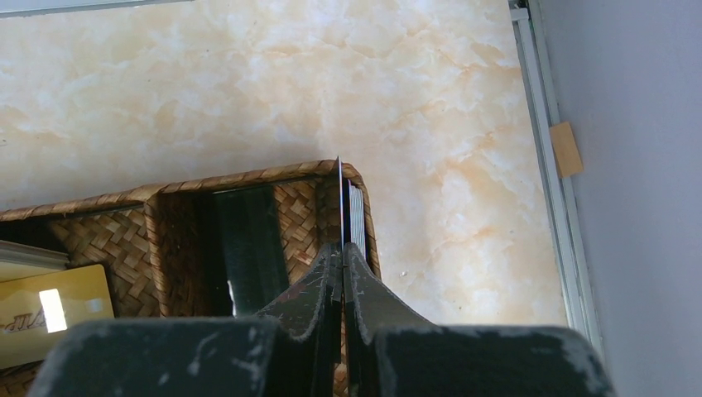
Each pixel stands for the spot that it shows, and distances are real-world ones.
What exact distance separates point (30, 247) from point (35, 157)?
7.0cm

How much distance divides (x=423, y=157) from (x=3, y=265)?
0.27 meters

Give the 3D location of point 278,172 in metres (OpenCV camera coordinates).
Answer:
(-0.037, -0.015, 0.183)

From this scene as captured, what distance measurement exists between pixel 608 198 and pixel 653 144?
6.7 centimetres

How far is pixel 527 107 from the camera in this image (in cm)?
29.4

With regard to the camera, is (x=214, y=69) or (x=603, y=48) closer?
(x=214, y=69)

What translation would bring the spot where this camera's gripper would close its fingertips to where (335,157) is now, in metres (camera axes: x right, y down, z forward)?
(-0.008, -0.053, 0.119)

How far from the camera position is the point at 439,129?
11.08 inches

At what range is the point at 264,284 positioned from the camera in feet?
0.83

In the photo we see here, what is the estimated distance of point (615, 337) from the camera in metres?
0.34

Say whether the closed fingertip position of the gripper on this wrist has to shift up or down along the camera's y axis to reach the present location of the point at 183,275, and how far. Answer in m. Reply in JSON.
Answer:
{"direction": "down", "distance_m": 0.022}

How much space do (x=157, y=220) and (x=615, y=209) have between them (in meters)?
0.35

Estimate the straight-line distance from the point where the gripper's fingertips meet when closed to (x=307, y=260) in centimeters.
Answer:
11.6

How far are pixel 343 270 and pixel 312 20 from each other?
0.730ft

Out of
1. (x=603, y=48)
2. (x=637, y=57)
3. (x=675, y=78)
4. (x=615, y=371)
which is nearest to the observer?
(x=675, y=78)

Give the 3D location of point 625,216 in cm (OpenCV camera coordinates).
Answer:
(23.2, 1.3, 29.9)

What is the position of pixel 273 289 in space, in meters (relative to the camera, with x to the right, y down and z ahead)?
(-0.055, 0.063, 0.254)

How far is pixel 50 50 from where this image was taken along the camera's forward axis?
23.8 centimetres

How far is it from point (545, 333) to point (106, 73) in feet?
0.98

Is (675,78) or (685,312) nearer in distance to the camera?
(675,78)

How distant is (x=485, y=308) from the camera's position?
0.938 ft

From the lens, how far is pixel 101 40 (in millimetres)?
243

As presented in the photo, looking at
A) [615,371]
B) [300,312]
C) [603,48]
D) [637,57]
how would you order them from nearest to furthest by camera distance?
[300,312] → [637,57] → [603,48] → [615,371]

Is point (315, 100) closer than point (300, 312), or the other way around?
point (300, 312)

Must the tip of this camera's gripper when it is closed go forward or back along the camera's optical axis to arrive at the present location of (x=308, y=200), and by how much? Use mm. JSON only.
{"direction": "forward", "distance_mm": 112}

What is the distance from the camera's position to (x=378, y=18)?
0.902ft

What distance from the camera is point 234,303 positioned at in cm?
25.0
